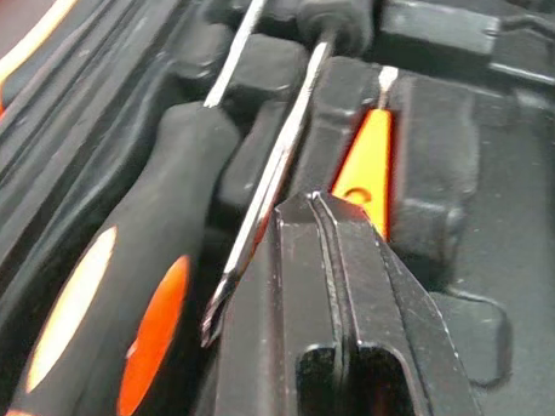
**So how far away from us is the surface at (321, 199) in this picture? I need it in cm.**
The surface at (321, 199) sits about 12.3cm away.

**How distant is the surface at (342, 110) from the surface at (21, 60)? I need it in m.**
Around 0.080m.

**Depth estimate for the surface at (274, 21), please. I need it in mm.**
145mm from the camera.

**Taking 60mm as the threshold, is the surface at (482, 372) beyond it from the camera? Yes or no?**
yes

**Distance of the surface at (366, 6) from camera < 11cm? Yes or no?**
no

